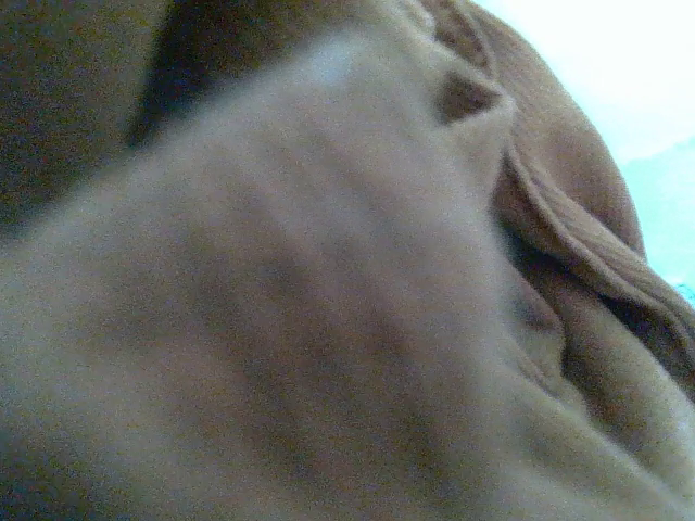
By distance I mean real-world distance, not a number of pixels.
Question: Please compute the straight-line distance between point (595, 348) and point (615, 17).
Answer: About 6.0 centimetres, straight-line.

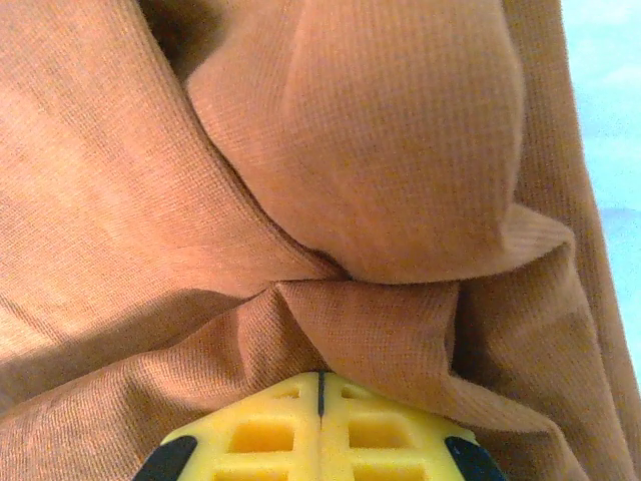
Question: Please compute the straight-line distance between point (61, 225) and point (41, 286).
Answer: About 2.1 centimetres, straight-line.

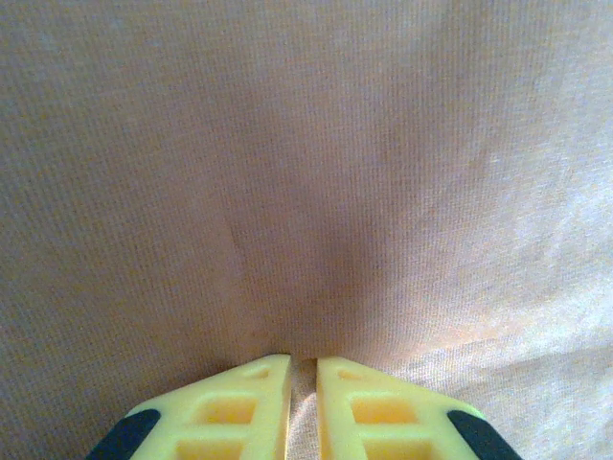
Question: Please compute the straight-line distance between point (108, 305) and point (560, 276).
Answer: About 11.4 centimetres, straight-line.

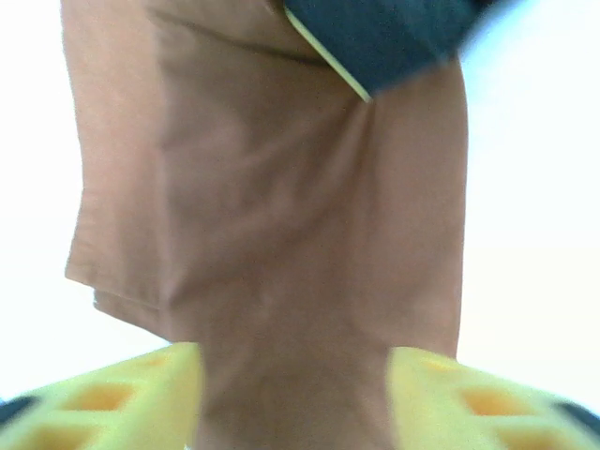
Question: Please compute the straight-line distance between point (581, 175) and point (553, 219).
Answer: About 1.9 centimetres, straight-line.

